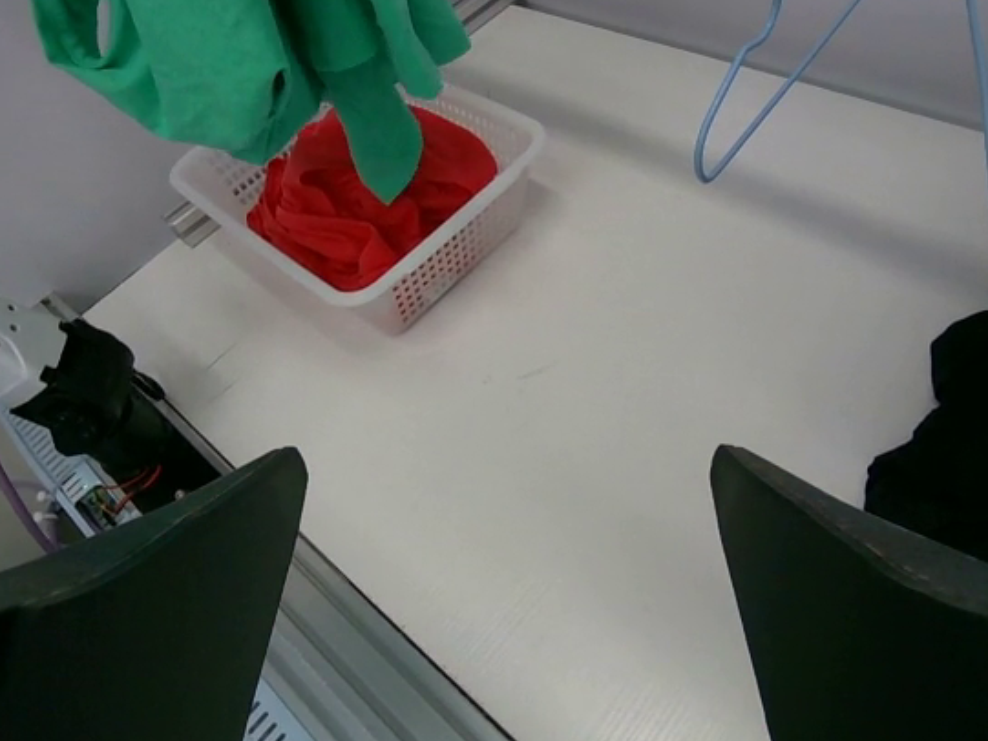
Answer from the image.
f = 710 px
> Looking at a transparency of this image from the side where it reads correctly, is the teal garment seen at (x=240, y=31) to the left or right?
left
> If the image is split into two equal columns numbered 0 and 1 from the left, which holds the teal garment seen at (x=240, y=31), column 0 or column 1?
column 0
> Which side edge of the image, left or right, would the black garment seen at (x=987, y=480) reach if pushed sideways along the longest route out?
left
